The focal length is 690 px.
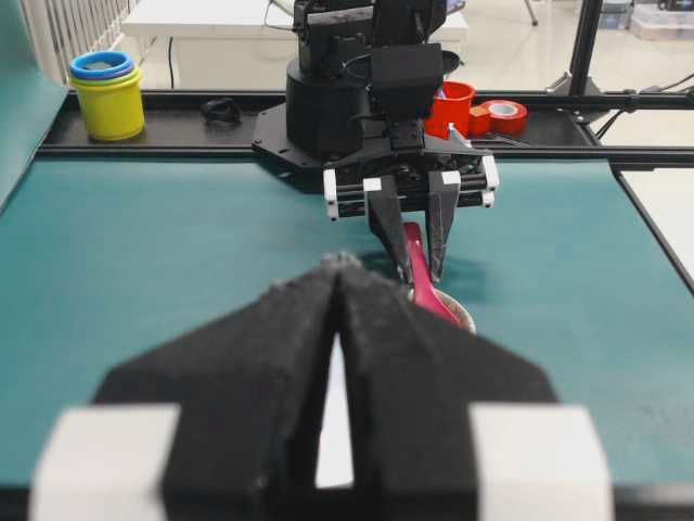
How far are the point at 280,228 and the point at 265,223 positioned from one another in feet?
0.061

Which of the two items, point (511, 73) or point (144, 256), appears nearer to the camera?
point (144, 256)

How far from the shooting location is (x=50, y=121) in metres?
0.838

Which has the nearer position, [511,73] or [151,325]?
[151,325]

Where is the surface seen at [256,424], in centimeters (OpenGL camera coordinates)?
(-0.7, -1.5, -6.2)

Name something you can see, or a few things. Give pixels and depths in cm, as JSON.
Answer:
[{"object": "tape roll", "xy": [504, 112], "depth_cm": 87.2}, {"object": "red cup", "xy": [453, 105], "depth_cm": 81.0}]

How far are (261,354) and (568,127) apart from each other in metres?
0.895

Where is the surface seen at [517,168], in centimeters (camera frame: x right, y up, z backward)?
(20.8, 9.9, -78.4)

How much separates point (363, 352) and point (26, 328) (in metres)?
0.550

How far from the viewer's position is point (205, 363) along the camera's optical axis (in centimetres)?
7.2

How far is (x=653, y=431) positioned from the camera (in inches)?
18.90

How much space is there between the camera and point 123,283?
60.9cm

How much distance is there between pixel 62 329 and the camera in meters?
0.561

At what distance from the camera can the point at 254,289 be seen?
1.978 ft

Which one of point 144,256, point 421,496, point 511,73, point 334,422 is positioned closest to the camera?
point 421,496

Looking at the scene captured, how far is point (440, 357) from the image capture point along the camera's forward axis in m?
0.073

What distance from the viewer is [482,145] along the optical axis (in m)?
0.830
